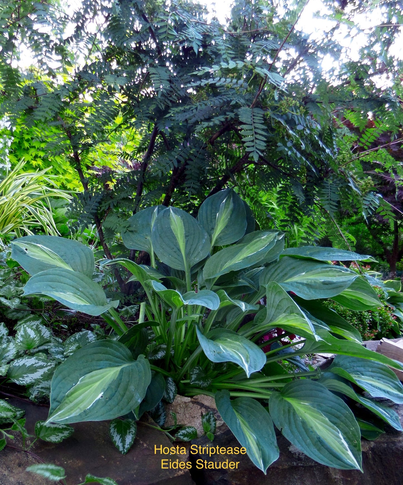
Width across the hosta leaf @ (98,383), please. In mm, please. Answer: It's about 114 mm across.
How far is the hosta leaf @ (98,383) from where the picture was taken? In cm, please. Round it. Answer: Somewhere near 62 cm.
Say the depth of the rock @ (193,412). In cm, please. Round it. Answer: That's 77 cm.
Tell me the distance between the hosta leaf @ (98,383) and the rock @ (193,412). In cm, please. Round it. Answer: Around 23 cm.
